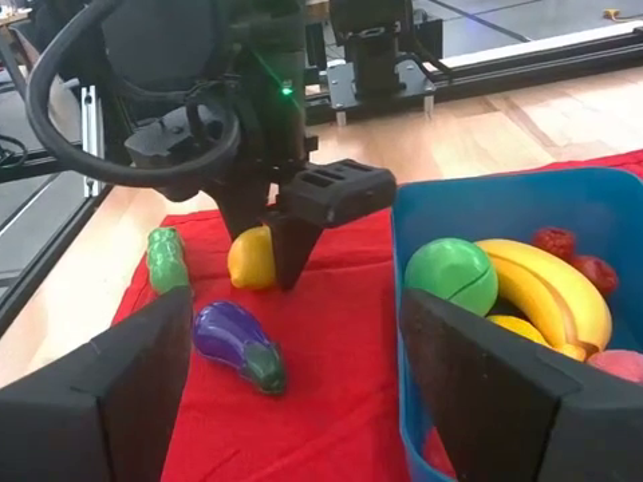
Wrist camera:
- Would you mind estimating how wide the banana at (552, 289) is?
A. 0.03 m
B. 0.06 m
- A
- Find the distance between the green ball at (450, 273) and the camera.
A. 0.23 m
B. 0.12 m
- A
- How far back from the lens is the banana at (552, 289)?
A. 0.05 m
B. 0.11 m
C. 0.22 m
- C
